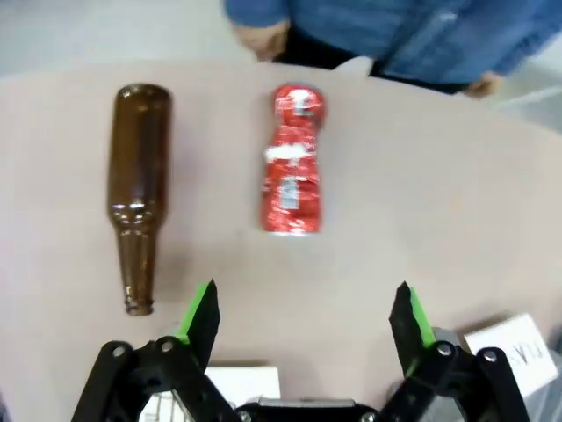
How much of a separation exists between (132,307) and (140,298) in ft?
0.04

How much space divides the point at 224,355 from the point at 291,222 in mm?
127

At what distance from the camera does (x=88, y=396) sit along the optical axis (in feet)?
0.23

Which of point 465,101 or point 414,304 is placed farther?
point 465,101

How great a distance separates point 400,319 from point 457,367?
38 millimetres

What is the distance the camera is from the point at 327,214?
29.5 centimetres

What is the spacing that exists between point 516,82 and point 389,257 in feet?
4.97

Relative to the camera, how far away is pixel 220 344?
253 mm

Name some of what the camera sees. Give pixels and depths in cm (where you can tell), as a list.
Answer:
- red can [294,162]: 24.7 cm
- brown glass bottle [139,185]

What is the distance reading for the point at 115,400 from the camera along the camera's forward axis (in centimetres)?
7.4

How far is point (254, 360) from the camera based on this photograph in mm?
262

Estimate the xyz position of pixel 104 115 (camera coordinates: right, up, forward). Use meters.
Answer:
(-0.143, 0.087, 0.235)

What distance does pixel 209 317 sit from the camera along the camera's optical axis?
13.0cm

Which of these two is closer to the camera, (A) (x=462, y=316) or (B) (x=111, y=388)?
(B) (x=111, y=388)

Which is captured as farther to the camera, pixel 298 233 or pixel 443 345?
pixel 298 233

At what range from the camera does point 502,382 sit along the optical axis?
71mm

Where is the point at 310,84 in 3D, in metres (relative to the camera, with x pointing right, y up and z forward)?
(0.037, 0.134, 0.300)

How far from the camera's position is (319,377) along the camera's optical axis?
0.922 ft
